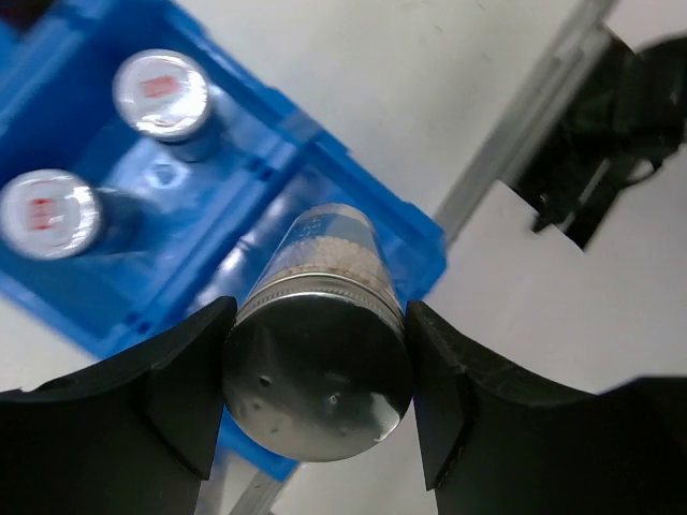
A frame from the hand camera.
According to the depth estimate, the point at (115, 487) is 0.073 metres from the camera.
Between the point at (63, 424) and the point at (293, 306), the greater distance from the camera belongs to the point at (293, 306).
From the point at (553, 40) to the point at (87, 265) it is 0.512 metres.
